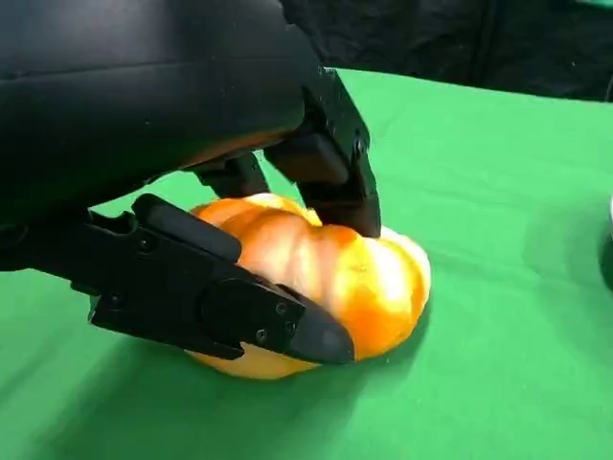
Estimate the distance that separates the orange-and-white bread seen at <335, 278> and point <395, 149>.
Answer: 213 millimeters
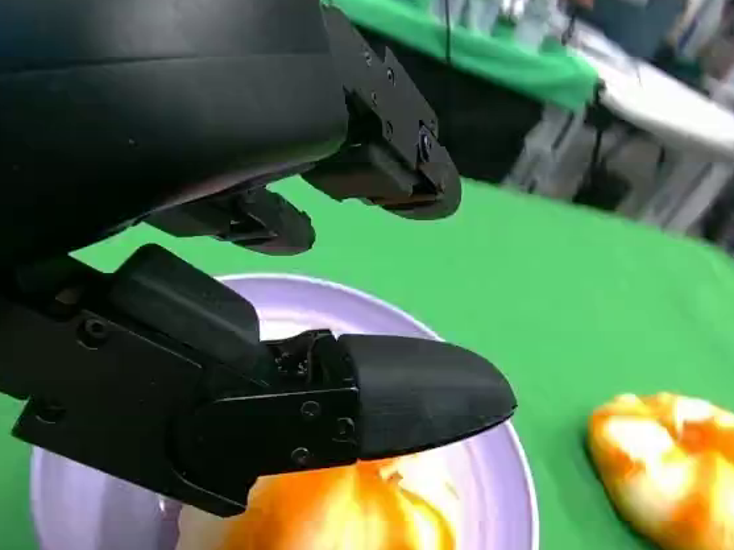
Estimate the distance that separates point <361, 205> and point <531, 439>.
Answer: 238 millimeters
